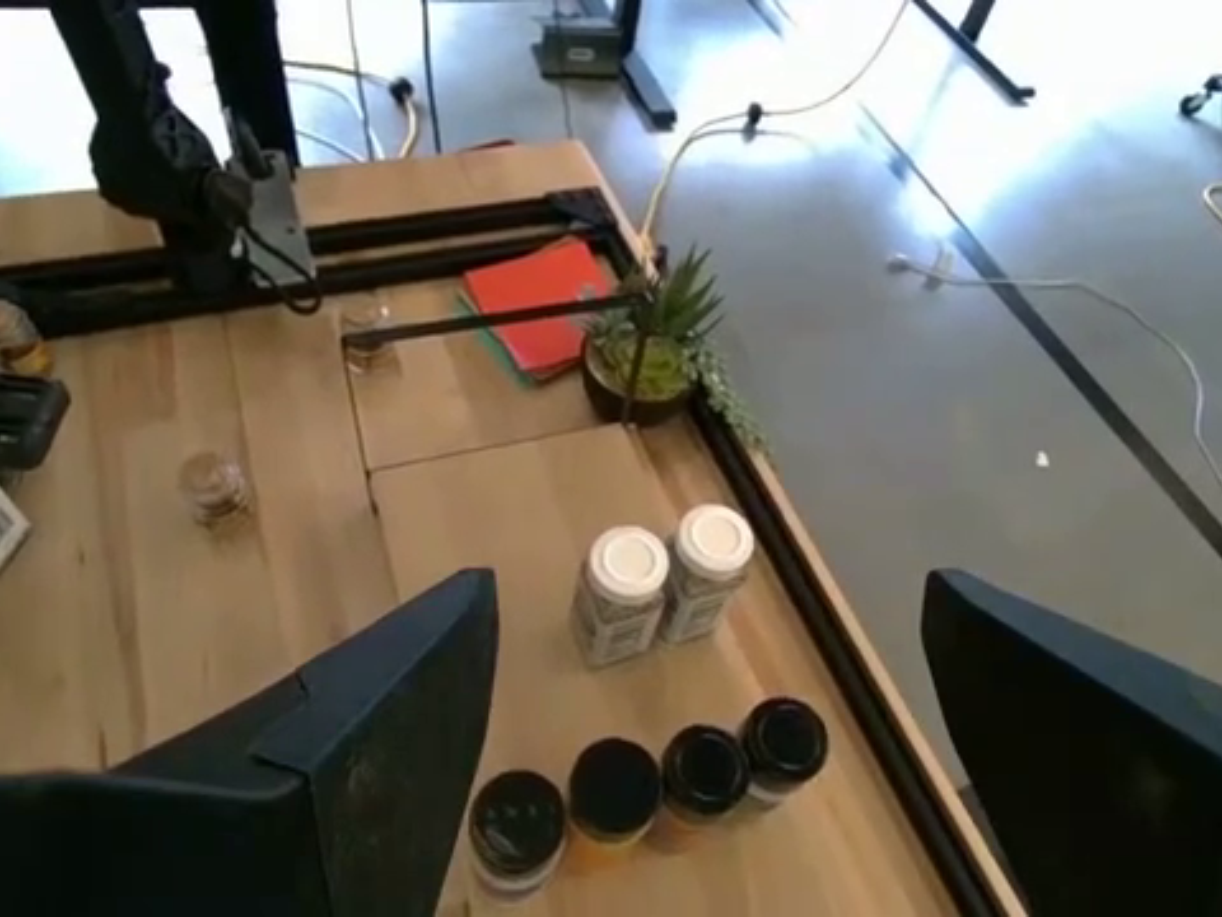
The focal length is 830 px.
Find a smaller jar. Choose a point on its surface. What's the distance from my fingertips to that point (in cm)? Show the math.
Where the fingertips would meet: pixel (716, 603), depth ≈ 10.9 cm
Smaller jar: pixel (782, 729), depth ≈ 42.4 cm
Forward = object depth − fingertip depth = 42.4 − 10.9 = 31.5 cm
Right of the fingertips ≈ 6.5 cm
Down from the fingertips ≈ 11.9 cm
Total distance = √(forward² + right² + down²) = √(31.5² + 6.5² + 11.9²) = 34.3 cm
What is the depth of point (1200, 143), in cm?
289.3
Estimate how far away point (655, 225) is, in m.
2.18
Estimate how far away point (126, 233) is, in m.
0.75
